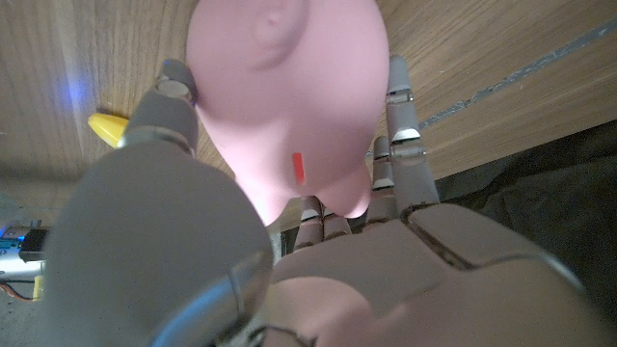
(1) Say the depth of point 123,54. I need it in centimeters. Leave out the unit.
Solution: 14
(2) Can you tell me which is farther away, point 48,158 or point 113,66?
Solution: point 48,158
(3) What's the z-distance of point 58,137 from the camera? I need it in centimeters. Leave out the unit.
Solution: 21
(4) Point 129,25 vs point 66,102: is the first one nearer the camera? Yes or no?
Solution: Yes.
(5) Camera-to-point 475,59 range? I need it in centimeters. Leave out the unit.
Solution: 17
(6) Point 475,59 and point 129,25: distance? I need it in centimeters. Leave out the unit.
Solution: 24
